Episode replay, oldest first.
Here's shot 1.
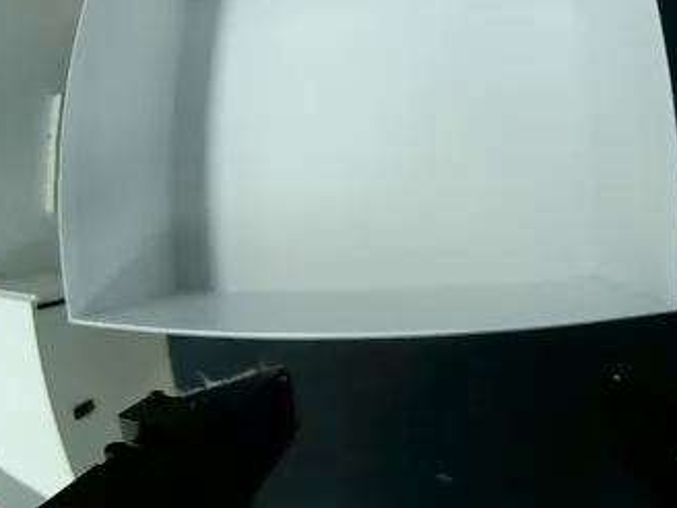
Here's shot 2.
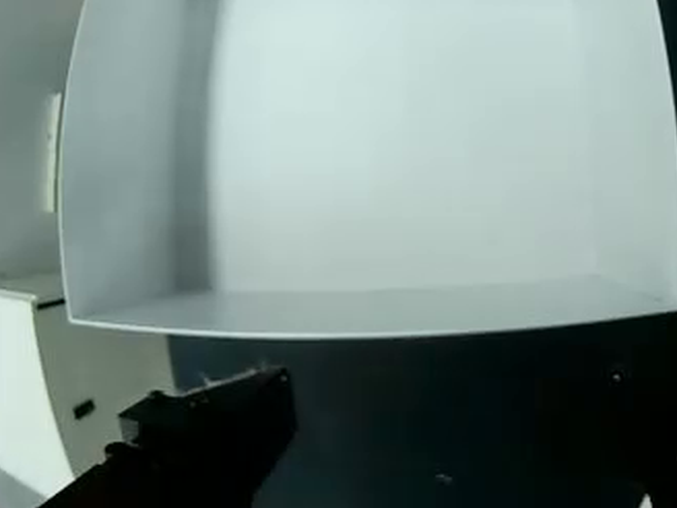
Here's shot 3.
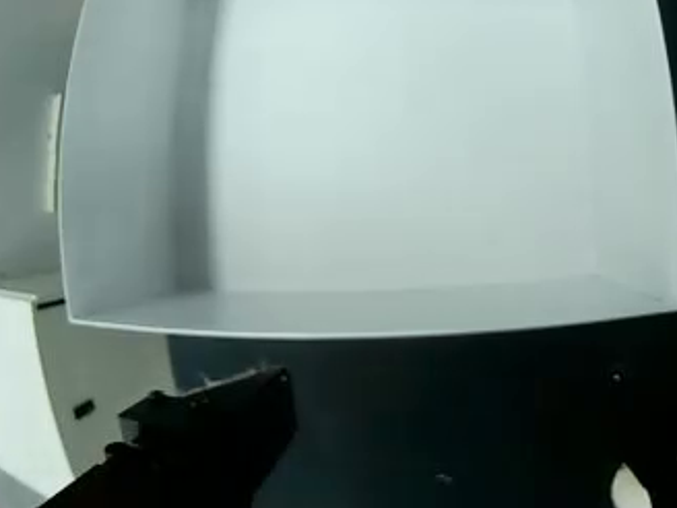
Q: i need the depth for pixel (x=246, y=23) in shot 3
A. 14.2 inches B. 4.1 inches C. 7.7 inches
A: A. 14.2 inches
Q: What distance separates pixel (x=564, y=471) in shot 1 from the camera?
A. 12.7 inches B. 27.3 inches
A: A. 12.7 inches
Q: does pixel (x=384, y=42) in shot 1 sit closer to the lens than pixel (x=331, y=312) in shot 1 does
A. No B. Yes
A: A. No
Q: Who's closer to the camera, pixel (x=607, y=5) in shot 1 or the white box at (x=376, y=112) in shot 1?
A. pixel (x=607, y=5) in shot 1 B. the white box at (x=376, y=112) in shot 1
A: A. pixel (x=607, y=5) in shot 1
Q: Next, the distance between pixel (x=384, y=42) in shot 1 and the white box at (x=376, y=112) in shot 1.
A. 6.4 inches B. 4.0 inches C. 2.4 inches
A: C. 2.4 inches
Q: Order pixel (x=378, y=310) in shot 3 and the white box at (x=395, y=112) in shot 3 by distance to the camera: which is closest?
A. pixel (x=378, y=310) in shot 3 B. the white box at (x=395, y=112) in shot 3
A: A. pixel (x=378, y=310) in shot 3
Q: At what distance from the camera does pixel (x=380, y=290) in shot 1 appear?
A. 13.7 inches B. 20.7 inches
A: A. 13.7 inches
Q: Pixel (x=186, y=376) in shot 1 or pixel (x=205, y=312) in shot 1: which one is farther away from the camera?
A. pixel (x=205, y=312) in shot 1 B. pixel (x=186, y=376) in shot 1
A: B. pixel (x=186, y=376) in shot 1
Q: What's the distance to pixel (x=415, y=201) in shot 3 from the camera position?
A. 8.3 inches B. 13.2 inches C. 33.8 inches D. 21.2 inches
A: B. 13.2 inches
